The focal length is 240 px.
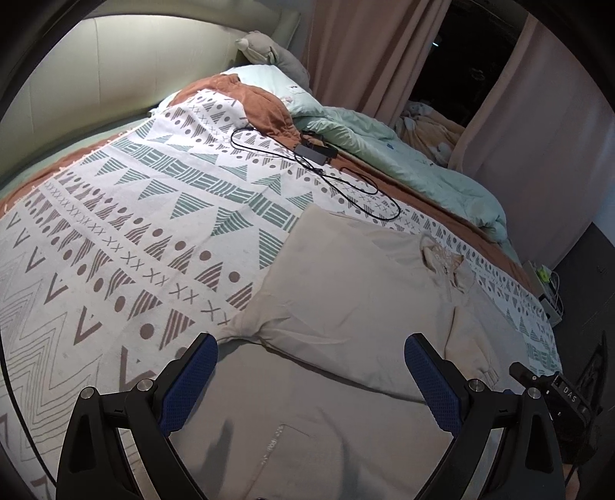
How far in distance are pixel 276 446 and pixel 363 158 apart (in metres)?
0.877

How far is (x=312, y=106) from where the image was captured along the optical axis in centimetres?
74.4

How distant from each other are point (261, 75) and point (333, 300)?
880 millimetres

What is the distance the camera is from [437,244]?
53.9 centimetres

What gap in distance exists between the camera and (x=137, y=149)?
0.377 meters

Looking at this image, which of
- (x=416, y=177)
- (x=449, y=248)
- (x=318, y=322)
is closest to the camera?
(x=318, y=322)

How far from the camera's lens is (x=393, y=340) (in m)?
0.293

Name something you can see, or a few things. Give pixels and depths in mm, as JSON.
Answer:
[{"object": "small black adapter", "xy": [314, 154], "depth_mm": 608}, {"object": "crumpled mint-green duvet", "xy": [415, 162], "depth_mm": 989}]

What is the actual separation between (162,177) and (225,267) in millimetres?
256

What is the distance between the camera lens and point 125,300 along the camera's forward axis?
18.9cm

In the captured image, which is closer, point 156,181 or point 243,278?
point 243,278

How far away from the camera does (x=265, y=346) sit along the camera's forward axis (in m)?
0.227

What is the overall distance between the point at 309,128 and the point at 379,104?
0.656m

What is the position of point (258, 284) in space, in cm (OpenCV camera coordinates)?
(-6.2, 2.1, 28.6)

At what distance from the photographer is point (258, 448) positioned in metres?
0.155

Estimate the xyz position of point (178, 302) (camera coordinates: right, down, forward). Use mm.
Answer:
(-136, 36, 218)

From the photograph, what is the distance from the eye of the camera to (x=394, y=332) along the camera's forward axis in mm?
304

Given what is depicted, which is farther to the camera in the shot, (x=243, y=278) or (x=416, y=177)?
(x=416, y=177)
